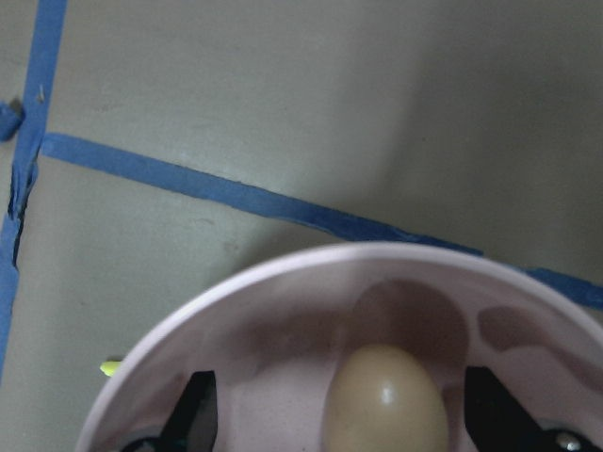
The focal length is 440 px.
**The gripper must shift which way to line up with the egg @ <383, 405>, left or right?**
Right

